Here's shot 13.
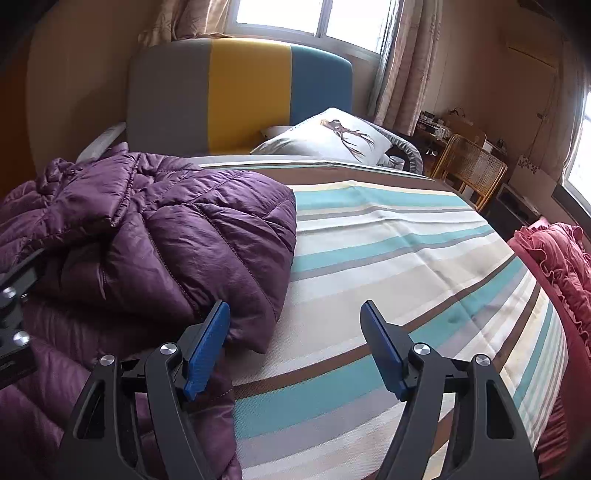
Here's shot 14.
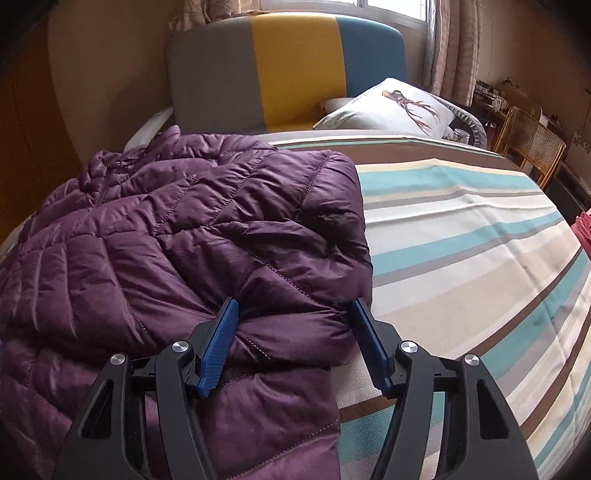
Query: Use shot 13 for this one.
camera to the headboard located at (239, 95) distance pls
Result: Around 818 mm.
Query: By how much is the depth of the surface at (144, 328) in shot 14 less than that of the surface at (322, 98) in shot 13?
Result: 877 mm.
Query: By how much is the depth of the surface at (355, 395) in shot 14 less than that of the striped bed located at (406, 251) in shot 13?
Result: 130 mm.
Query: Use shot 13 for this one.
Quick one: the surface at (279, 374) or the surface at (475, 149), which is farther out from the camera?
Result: The surface at (475, 149).
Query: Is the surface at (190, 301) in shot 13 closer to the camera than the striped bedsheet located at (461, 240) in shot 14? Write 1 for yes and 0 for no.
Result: 1
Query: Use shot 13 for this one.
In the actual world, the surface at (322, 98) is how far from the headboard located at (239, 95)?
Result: Around 420 mm.
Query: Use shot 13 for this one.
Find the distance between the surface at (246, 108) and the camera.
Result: Around 863 mm.
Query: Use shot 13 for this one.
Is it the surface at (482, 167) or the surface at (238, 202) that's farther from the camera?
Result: The surface at (482, 167).
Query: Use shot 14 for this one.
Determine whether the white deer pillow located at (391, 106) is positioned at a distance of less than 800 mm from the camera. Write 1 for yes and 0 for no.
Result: 1
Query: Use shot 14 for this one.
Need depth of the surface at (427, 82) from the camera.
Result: Around 978 mm.
